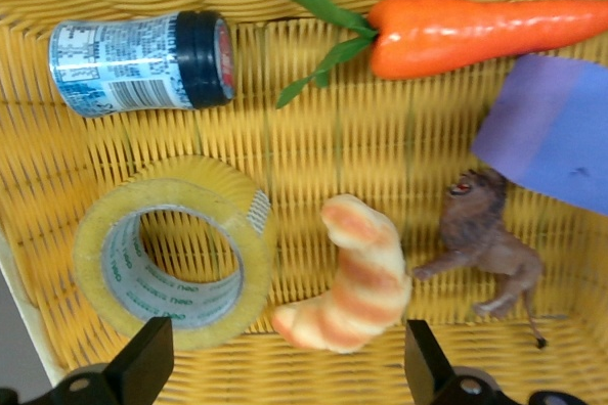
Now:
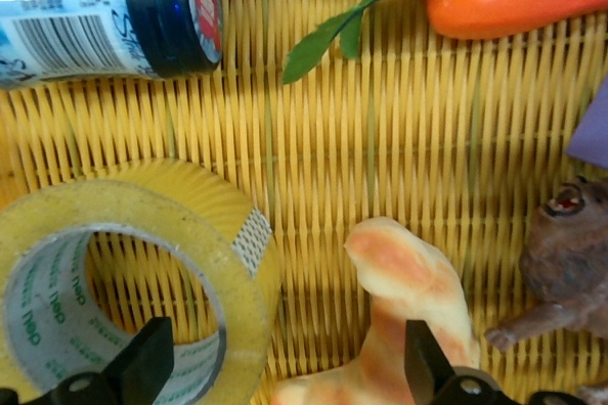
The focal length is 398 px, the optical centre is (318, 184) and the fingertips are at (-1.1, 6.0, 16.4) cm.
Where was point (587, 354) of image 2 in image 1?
[486, 284]
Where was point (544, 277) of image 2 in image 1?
[449, 234]
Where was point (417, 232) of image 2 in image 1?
[371, 203]
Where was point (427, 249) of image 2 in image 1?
[375, 215]
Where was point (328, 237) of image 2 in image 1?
[309, 207]
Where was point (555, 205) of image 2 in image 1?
[455, 187]
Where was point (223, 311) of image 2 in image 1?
[242, 258]
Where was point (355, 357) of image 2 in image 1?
[329, 288]
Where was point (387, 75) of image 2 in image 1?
[348, 97]
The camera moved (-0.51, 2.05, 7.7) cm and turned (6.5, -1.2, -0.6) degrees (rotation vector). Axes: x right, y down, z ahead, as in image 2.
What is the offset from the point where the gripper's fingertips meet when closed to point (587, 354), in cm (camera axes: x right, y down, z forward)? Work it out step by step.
In image 1: (486, 284)
Lens distortion: small
With the camera's turn undone = (486, 284) rotated by (-6.5, 1.2, 0.6) degrees = (501, 337)
Parallax in x = 501 - 587 = -86 px
Pixels from centre = 501 - 318 = 183 px
Depth = (focal length × move right - pixels from centre × move ahead) / parallax = (398 × (-0.51) - 183 × 7.7) / (-86) = (-202.98 - 1409.1) / (-86) = -1612.08 / (-86) = 18.7 cm
Right of the camera ≈ 12.8 cm
Down from the camera ≈ 8.1 cm
Offset = (right, down, depth) - fingertips = (12.8, 8.1, 18.7) - (-1.1, 6.0, 16.4) = (13.9, 2.1, 2.3) cm
Would the fingertips close on that exact spot? no
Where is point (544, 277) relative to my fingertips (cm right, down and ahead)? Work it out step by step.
In image 1: (449, 234)
Lens distortion: small
With the camera's turn undone = (449, 234) rotated by (-6.5, 1.2, 0.6) degrees = (460, 283)
Parallax in x = 460 - 544 = -84 px
Pixels from centre = 460 - 318 = 142 px
Depth = (focal length × move right - pixels from centre × move ahead) / parallax = (398 × (-0.51) - 142 × 7.7) / (-84) = (-202.98 - 1093.4) / (-84) = -1296.38 / (-84) = 15.4 cm
Right of the camera = (x - centre x) × depth / focal length = (544 - 318) × 15.4 / 398 = 8.7 cm
Down from the camera = (y - centre y) × depth / focal length = (277 - 184) × 15.4 / 398 = 3.6 cm
Offset = (right, down, depth) - fingertips = (8.7, 3.6, 15.4) - (-1.1, 6.0, 16.4) = (9.8, -2.4, -1.0) cm
Would the fingertips close on that exact spot? no
